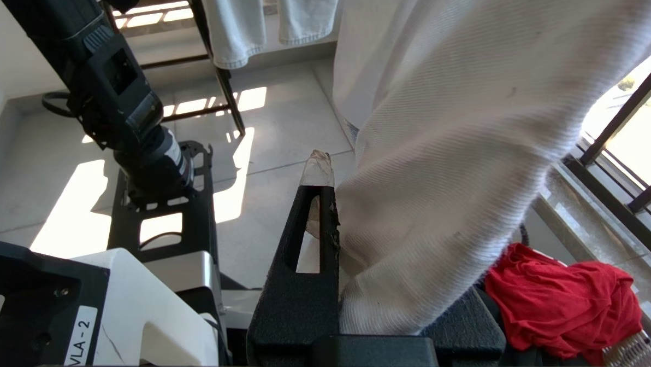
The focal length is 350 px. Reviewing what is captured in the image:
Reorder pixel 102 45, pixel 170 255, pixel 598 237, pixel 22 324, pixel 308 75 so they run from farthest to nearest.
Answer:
1. pixel 308 75
2. pixel 598 237
3. pixel 170 255
4. pixel 102 45
5. pixel 22 324

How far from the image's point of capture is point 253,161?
1193 millimetres

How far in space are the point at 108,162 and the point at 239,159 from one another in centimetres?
49.0

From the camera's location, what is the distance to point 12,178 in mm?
1195

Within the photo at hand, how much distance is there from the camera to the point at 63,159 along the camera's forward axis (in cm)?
125.3

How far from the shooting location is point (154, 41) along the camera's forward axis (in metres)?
1.281

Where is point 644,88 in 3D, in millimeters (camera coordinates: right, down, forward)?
(581, -173, 640)

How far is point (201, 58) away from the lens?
1319mm

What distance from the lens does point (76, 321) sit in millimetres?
201

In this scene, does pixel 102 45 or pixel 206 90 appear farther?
pixel 206 90

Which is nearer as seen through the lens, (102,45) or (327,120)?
(102,45)

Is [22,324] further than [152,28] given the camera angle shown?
No

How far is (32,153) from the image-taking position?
127.2cm

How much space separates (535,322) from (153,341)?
53.9 cm

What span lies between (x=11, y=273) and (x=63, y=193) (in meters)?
1.180

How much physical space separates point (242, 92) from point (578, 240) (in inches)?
48.51

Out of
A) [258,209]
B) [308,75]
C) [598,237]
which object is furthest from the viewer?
[308,75]

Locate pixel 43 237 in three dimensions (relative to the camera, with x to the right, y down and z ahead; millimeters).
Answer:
(-845, 160, 1039)

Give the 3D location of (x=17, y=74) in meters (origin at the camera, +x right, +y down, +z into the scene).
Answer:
(-1.164, -0.413, 1.303)

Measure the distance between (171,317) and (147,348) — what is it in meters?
0.030

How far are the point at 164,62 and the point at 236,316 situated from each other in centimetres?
102.0

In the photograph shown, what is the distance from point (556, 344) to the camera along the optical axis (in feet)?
1.771

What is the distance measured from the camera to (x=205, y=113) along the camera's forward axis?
4.256 ft
